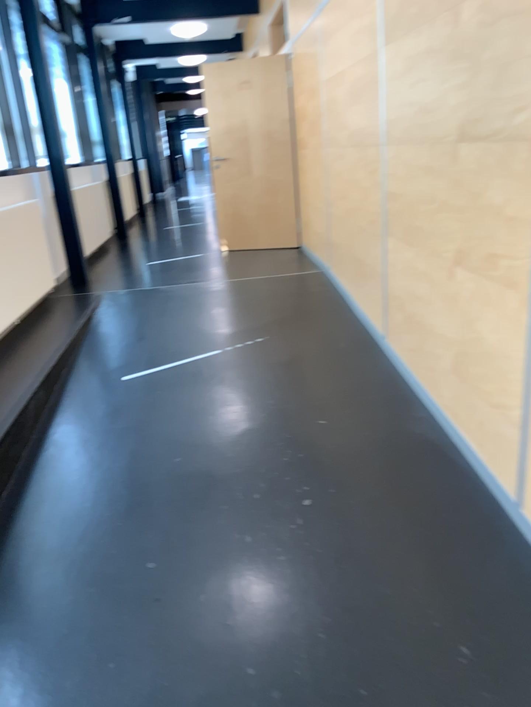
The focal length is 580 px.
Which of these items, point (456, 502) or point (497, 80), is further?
point (456, 502)

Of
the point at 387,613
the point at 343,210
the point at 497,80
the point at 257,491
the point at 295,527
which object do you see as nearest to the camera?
the point at 387,613

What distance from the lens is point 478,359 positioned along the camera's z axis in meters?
2.33

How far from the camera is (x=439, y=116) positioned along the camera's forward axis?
2.48m

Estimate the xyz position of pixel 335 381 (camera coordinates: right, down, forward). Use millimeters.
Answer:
(401, 202, 3334)

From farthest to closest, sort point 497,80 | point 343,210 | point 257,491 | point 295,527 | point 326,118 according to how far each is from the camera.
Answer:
point 326,118 > point 343,210 > point 257,491 > point 295,527 > point 497,80

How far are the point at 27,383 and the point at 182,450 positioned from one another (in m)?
0.98

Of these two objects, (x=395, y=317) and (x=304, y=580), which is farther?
(x=395, y=317)

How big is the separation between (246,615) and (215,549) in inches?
13.0

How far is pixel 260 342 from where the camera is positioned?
3.94 meters

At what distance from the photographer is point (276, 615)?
1.86 metres

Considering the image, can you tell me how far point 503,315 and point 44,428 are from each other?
2268 mm

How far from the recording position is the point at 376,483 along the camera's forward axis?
245 cm

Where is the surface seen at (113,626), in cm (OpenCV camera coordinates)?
(-48, 90, 187)

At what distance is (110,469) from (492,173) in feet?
6.57

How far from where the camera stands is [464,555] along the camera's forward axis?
2041 millimetres

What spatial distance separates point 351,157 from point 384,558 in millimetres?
2816

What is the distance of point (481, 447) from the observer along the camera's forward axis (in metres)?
2.38

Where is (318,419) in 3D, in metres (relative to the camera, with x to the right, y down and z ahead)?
(0.27, 0.37, 2.95)

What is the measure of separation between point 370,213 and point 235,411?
152cm

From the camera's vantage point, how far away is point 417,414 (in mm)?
2932

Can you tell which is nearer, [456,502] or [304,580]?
[304,580]

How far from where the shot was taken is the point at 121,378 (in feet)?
11.6
